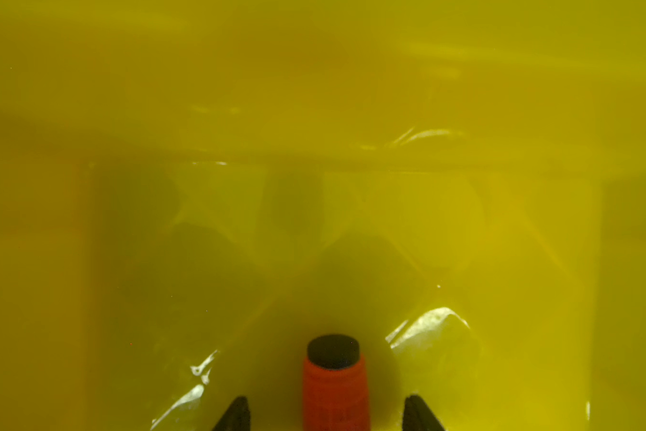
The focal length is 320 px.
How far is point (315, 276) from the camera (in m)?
0.100
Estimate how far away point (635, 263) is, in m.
0.097
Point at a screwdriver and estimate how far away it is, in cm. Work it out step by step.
Position in the image: (335, 427)
Edge pixels: (303, 427), (370, 426)
Apparent size = √((370 - 303)² + (427 - 426)²) = 67 px
Actual size ≈ 1.8 cm
Depth = focal length · actual size / apparent size = 320 · 1.8 / 67 = 8.6 cm
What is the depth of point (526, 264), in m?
0.106
